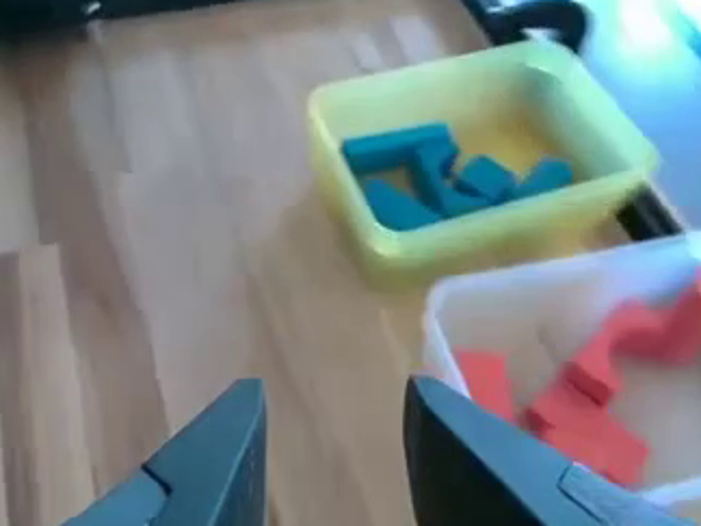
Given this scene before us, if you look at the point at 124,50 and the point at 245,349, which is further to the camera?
the point at 124,50

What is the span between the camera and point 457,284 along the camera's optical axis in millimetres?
369

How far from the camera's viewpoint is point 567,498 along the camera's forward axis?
0.225 ft

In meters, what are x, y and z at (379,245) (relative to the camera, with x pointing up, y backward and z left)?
(0.009, -0.397, -0.015)

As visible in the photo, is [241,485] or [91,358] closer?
[241,485]

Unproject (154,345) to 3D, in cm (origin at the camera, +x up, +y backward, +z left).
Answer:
(-4.8, -39.9, 11.5)

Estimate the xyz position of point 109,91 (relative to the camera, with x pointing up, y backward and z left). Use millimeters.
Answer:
(130, -518, 184)

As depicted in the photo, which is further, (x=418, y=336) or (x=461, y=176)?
(x=461, y=176)

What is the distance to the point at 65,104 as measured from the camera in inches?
19.86

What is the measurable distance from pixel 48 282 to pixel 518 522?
400 mm

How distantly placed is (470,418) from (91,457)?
1.041 feet

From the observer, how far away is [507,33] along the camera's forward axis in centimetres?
58.8

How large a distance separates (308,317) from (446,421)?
1.111 ft

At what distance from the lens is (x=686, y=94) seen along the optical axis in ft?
6.63

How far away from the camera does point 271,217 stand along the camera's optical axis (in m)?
0.47

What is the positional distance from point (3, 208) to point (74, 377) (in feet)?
0.46

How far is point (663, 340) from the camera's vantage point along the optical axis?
0.42 metres

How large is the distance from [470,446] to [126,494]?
3.8cm

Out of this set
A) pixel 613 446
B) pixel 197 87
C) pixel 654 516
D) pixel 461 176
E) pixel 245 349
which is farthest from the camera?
pixel 197 87

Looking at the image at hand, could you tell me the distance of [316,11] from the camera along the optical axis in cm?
60.2

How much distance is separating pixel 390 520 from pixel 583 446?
0.345 ft

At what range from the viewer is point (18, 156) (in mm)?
469

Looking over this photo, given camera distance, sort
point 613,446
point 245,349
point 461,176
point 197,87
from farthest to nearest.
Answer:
point 197,87 → point 461,176 → point 245,349 → point 613,446
